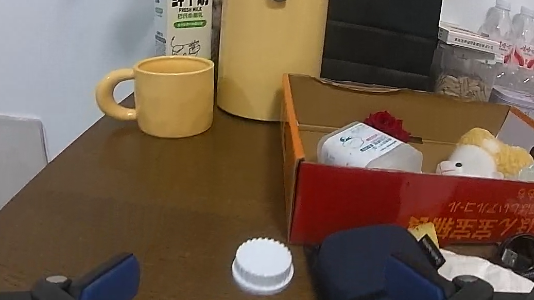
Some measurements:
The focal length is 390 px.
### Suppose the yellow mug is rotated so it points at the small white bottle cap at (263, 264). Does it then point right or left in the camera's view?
right

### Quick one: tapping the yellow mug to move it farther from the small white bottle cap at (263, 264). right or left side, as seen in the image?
right

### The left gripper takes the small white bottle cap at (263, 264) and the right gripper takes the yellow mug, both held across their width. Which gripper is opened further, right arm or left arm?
right arm

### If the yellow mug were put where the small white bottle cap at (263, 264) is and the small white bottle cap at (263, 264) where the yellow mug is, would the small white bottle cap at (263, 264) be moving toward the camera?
no

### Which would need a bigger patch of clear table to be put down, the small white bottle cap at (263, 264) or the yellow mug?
the yellow mug

